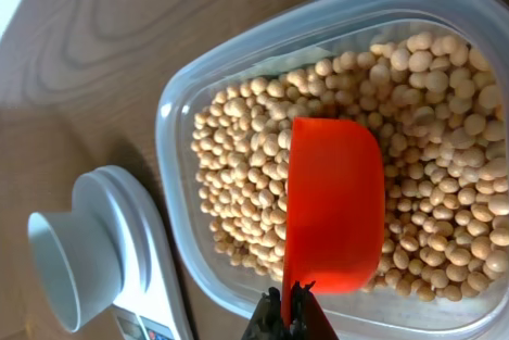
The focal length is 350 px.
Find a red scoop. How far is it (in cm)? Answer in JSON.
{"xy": [336, 172], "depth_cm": 10.9}
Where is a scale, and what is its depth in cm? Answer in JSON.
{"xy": [112, 200], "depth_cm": 31.7}
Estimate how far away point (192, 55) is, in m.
0.26
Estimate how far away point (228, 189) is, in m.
0.18
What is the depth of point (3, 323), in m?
0.91
